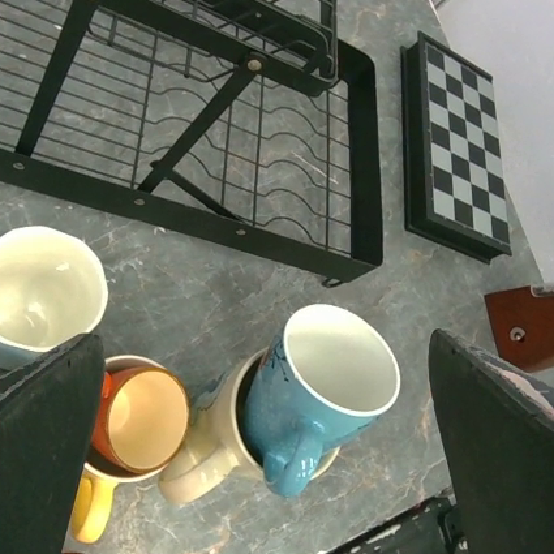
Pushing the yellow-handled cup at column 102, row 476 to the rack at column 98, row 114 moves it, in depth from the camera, farther
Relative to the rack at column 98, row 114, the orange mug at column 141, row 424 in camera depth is closer.
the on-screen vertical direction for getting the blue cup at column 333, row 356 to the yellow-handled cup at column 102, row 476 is down
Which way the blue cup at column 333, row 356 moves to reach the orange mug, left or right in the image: left.
